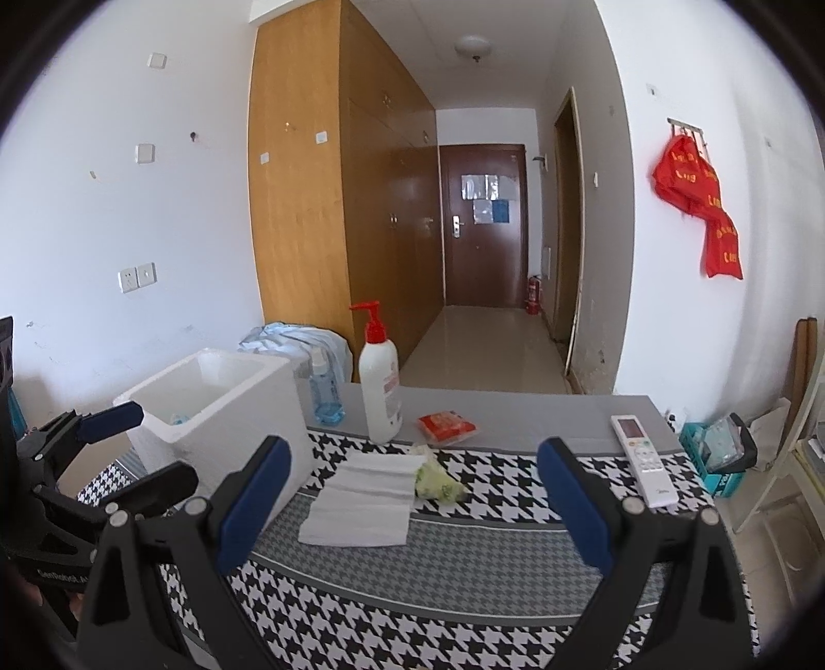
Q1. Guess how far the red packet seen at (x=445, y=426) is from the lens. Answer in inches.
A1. 17.1 inches

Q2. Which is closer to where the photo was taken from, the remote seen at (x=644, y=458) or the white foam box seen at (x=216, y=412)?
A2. the white foam box

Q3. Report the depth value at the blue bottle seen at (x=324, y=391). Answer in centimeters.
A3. 47.4 centimeters

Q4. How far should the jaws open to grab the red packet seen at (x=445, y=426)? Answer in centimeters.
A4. 7.1 centimeters

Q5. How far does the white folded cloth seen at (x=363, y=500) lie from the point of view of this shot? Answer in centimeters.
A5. 33.8 centimeters

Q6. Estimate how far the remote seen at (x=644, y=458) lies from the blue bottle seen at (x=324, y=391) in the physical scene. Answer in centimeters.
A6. 47.6 centimeters

